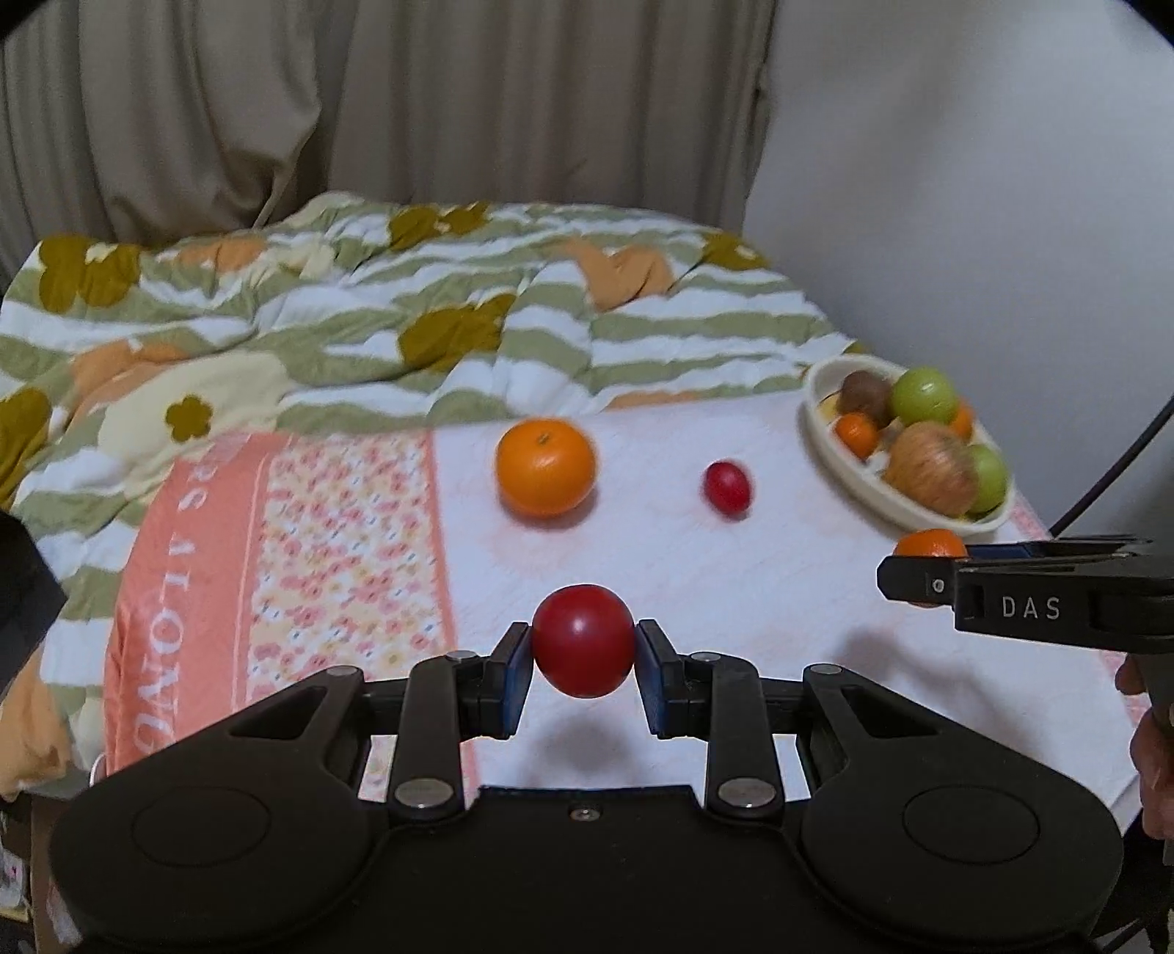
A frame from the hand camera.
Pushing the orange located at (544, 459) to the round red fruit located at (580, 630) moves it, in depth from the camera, closer
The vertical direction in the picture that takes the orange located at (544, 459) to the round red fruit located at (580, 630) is down.
